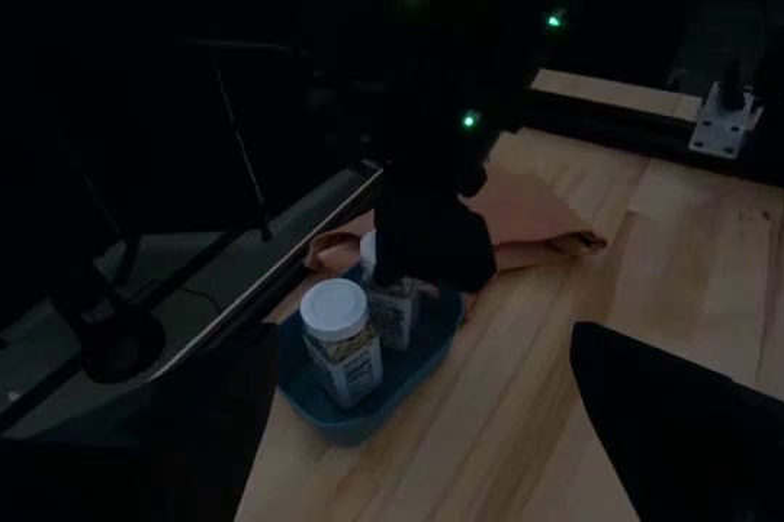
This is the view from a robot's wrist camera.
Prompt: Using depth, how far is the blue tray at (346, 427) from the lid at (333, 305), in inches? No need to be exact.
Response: They're about 3 in apart.

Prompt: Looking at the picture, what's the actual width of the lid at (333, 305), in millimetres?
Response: The lid at (333, 305): about 43 mm.

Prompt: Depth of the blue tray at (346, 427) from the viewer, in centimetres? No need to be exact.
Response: The blue tray at (346, 427) sits about 32 cm away.

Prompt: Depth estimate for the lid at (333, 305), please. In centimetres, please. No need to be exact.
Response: About 31 cm from the camera.

